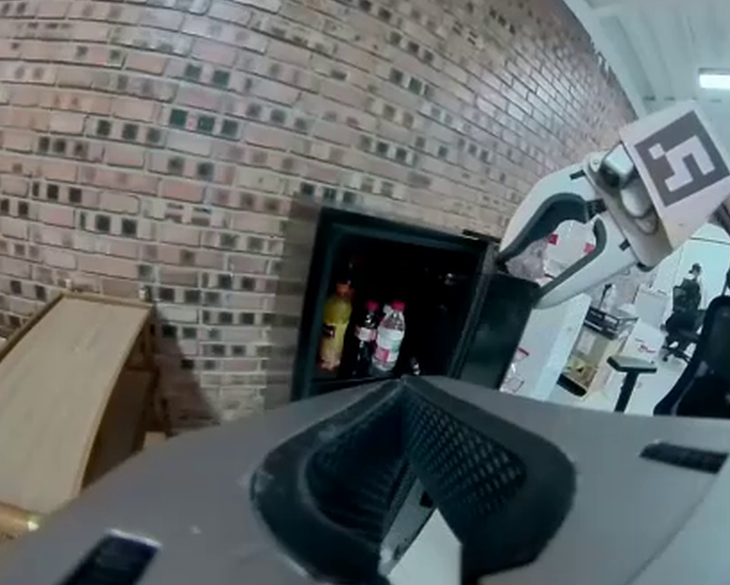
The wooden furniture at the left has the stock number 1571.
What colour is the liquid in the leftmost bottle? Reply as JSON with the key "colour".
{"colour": "yellow"}

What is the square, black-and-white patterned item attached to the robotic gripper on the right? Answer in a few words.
A fiducial marker

the depth at point <541, 186>? Use centimeters. Return JSON.
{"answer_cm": 20.1}

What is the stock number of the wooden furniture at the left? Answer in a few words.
1571

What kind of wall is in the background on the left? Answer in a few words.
A brick wall

What distance separates the fridge @ <390, 308> from the camera? Use centimeters. Return JSON.
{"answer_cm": 66.3}

